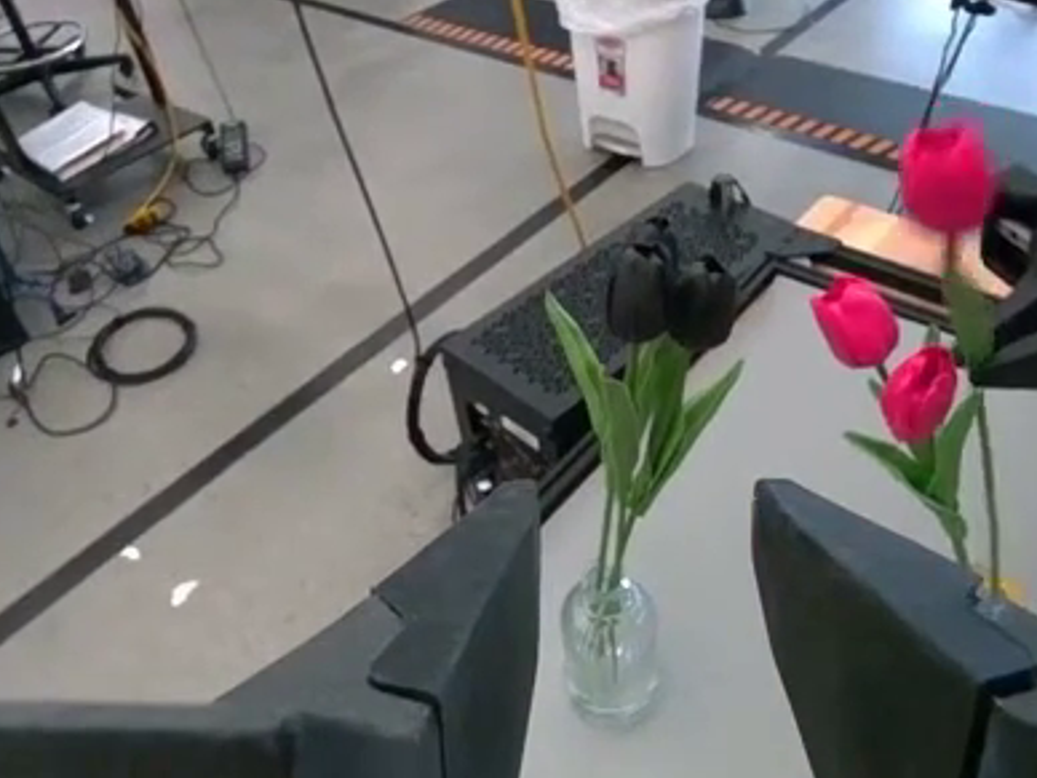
**With the origin at the green leaf at pixel (968, 306) and x increasing to the right in the image, is the long leaf at pixel (701, 410)'s x coordinate positive or negative?**
negative

**Which one, the green leaf at pixel (968, 306) or the long leaf at pixel (701, 410), is not the leftmost of the two?**
the green leaf

**If the frame stays fixed, which way must the picture move to put the tulip at pixel (856, 319) in the centre, right or left?**
left

**Should someone behind the camera, looking the same way, grab the tulip at pixel (856, 319) with their left or right hand if they want to reach across their body?**
left

